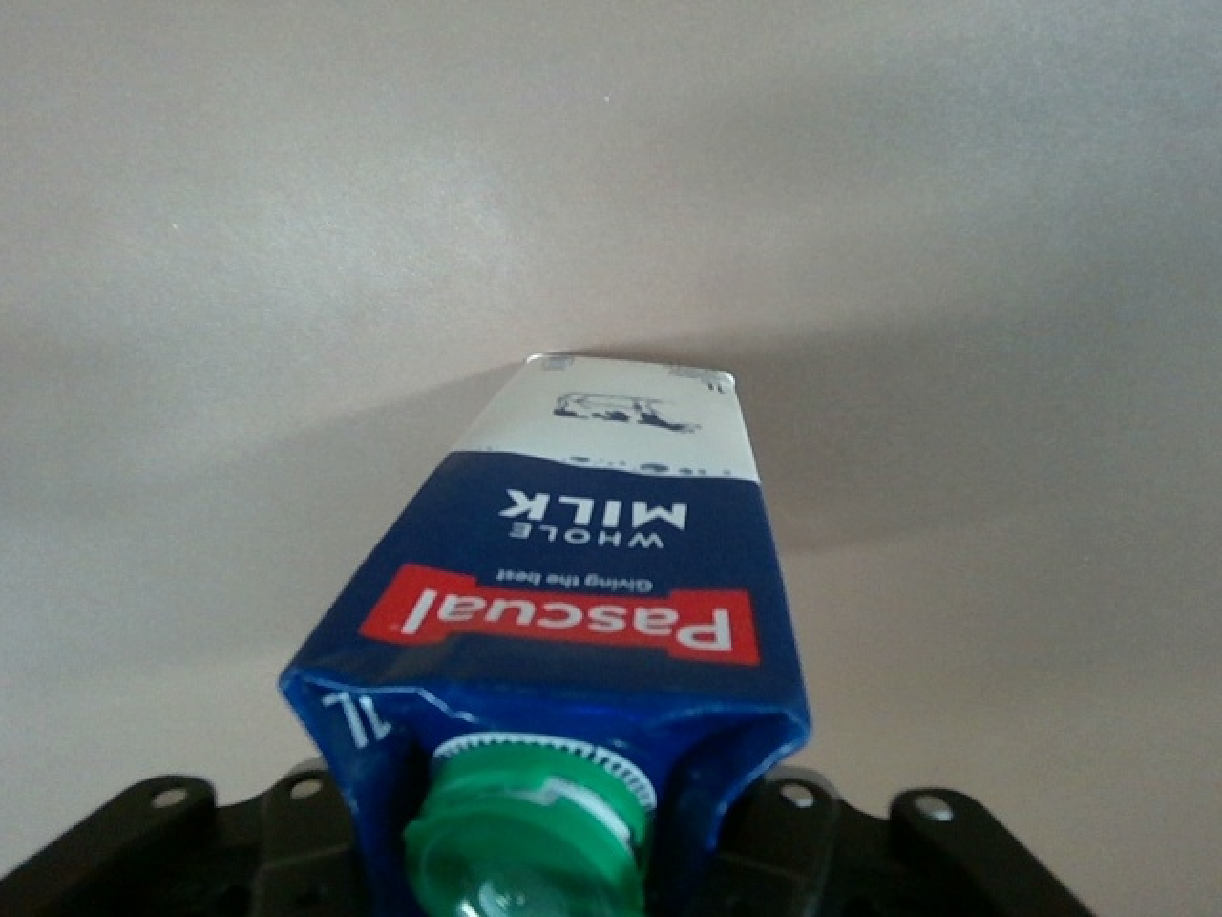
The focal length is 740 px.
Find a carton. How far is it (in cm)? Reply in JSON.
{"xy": [594, 554], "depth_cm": 12.1}
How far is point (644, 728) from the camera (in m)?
0.091
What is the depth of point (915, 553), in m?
0.281
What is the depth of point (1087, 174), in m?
0.234
